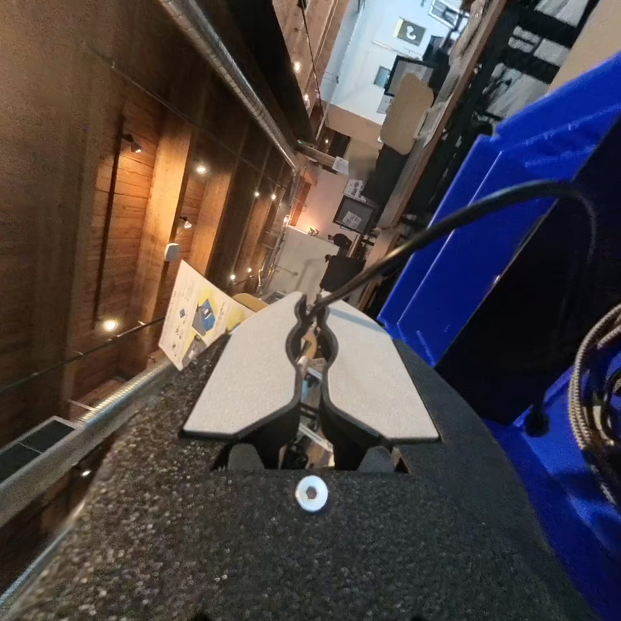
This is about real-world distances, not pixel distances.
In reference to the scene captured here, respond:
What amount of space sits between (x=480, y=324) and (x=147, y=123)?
389.6cm

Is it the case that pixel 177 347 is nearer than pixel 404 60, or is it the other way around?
pixel 177 347

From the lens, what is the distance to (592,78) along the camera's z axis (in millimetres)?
131

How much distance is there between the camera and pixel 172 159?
314.0cm

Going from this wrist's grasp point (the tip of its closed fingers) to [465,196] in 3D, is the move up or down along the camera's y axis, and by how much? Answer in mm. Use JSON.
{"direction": "up", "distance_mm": 105}

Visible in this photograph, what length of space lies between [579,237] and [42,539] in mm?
6142

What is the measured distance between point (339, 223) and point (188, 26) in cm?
185.1

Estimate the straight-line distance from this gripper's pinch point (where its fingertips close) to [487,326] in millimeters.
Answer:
123

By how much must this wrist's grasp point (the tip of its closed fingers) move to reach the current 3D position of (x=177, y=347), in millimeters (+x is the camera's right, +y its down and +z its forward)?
(-372, 115, 588)

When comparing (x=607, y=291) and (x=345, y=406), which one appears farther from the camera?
(x=607, y=291)

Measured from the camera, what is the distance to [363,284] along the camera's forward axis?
0.097m

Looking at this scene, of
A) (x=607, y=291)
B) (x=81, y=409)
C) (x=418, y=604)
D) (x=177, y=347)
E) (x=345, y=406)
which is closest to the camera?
(x=418, y=604)

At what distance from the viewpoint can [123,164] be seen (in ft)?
9.147

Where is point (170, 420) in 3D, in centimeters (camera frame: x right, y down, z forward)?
(-3.5, 2.7, 6.5)

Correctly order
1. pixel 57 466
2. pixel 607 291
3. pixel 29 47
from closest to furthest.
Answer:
1. pixel 607 291
2. pixel 29 47
3. pixel 57 466

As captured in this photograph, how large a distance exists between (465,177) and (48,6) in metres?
2.848

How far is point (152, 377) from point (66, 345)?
1.238 meters

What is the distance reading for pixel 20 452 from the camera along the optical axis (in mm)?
2191

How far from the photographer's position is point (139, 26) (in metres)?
2.362

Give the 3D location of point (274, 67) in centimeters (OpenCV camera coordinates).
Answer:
(-45.6, -307.8, 329.5)

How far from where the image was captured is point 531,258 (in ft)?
0.504

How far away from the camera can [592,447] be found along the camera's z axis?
0.458ft

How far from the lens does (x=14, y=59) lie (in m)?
1.699

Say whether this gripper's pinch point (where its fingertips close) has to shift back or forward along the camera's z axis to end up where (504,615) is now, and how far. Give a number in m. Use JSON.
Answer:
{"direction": "back", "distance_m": 0.107}

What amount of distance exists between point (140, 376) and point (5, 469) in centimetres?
157.9

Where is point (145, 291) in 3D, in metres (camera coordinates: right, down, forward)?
(-2.336, -0.273, 3.694)

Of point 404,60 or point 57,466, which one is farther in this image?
point 57,466
